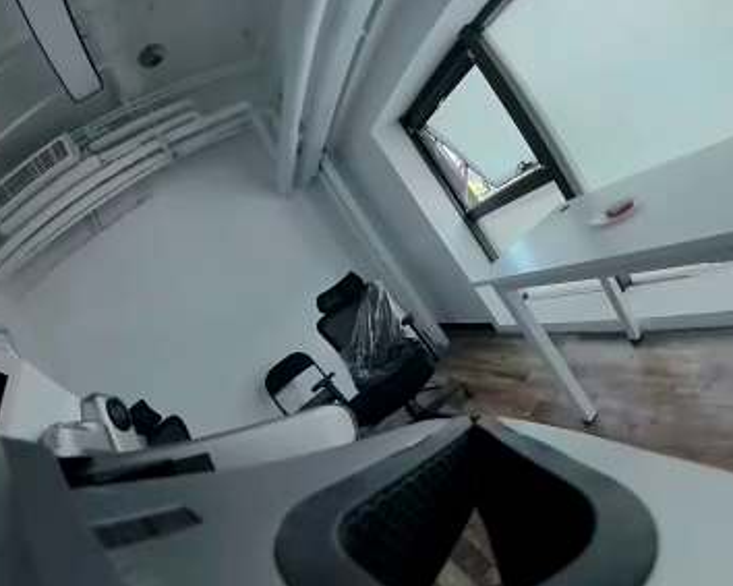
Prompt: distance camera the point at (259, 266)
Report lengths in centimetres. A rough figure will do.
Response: 280 cm

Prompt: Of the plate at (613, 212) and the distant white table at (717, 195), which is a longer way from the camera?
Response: the plate

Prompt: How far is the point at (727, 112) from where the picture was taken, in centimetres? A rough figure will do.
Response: 51 cm

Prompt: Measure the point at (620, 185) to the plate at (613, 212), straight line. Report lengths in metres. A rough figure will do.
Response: 0.33 m

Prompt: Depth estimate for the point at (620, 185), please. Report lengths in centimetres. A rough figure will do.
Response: 78 cm

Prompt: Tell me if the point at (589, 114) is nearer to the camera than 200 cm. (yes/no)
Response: yes

